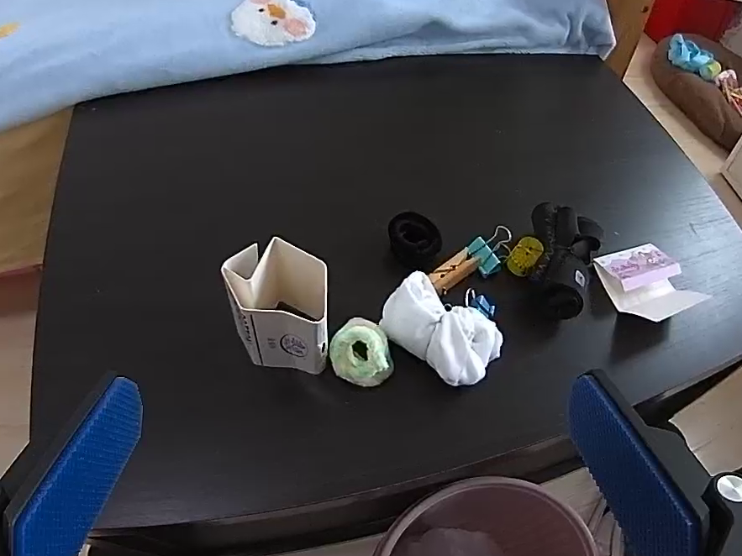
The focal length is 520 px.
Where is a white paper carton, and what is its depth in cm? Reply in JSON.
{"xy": [286, 275], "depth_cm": 27.4}
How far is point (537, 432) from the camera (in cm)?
27.5
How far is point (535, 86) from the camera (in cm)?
49.8
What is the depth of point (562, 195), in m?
0.399
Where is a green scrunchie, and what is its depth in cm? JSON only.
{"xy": [360, 351], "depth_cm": 28.9}
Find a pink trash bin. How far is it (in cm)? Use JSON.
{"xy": [547, 544], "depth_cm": 43.2}
